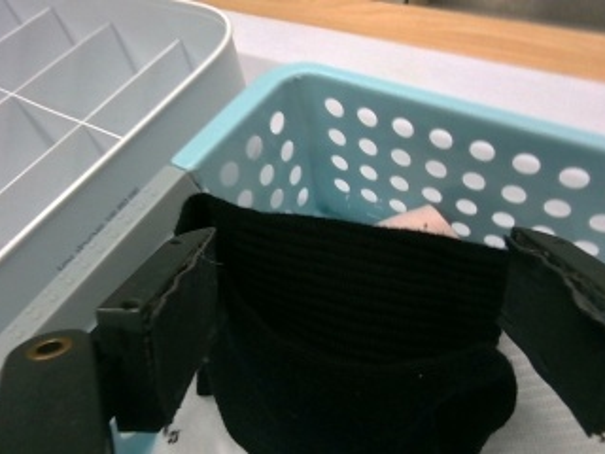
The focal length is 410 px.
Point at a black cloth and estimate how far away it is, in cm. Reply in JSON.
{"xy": [386, 279], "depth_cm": 11.2}
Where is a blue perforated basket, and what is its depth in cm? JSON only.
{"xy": [333, 144], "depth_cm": 18.2}
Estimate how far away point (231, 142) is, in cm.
14.8
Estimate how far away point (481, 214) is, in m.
0.165
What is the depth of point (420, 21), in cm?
34.0
